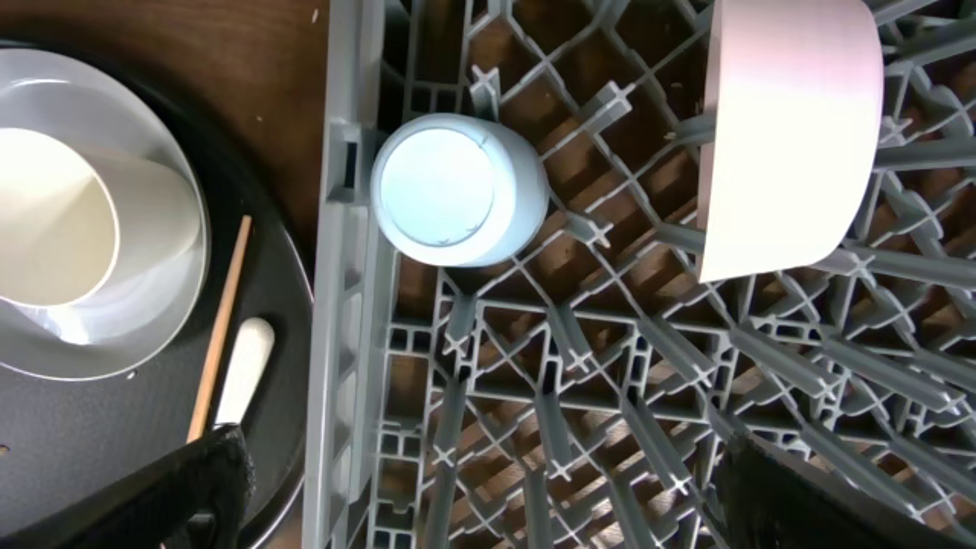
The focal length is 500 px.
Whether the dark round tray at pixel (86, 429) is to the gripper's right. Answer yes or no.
No
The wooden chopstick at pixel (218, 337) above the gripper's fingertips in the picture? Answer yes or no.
Yes
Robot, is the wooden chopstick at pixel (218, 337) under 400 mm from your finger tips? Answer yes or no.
Yes
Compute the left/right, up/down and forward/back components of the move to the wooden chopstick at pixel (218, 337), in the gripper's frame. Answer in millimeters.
164 mm to the left, 91 mm down, 187 mm forward
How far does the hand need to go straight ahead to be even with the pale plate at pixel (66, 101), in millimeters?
About 226 mm
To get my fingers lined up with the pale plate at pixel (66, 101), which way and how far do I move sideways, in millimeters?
243 mm to the left
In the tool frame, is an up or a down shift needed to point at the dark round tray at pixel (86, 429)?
Down
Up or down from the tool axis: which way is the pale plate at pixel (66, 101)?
Up
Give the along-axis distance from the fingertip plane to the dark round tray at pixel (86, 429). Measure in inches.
About 7.0 in
